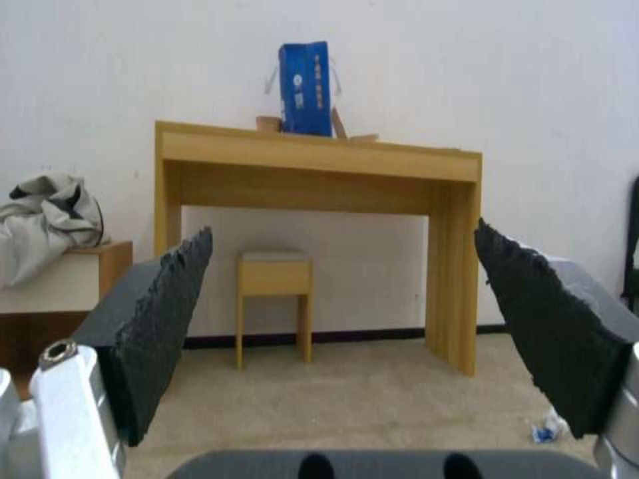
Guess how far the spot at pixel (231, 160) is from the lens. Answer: 130.9 cm
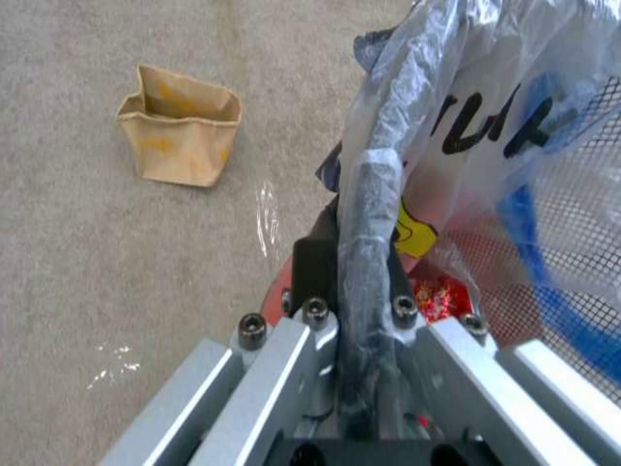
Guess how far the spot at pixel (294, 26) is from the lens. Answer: 70.4 cm
